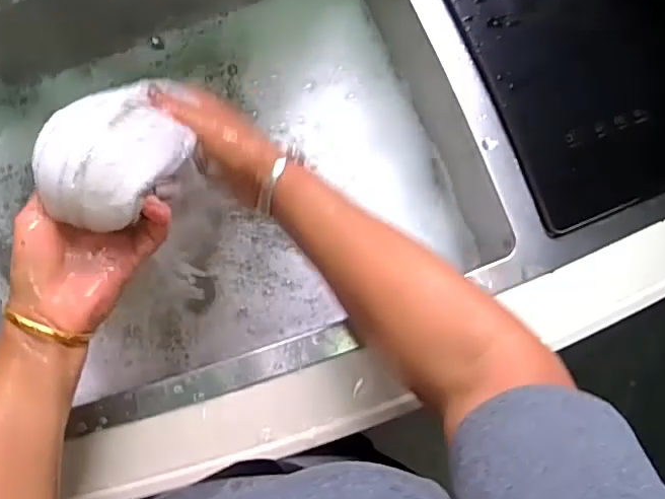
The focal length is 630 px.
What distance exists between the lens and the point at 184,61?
70.6cm

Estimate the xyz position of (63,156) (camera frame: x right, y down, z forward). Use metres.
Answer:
(-0.169, -0.057, 0.367)

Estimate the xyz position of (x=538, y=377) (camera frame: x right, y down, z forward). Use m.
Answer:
(0.116, 0.072, 0.333)

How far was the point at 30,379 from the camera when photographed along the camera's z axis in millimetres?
352

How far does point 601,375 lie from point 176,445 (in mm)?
1143

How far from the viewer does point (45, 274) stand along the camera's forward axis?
0.376 m

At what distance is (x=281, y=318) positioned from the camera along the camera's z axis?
2.214ft

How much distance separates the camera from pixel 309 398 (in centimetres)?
50.3

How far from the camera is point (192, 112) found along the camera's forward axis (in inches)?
18.35

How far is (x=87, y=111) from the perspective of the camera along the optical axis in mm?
390

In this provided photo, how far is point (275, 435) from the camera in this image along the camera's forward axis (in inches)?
19.60

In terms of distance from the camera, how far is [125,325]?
2.131 ft

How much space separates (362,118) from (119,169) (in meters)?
0.360

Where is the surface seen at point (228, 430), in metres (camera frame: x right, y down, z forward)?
(-0.083, 0.150, 0.495)
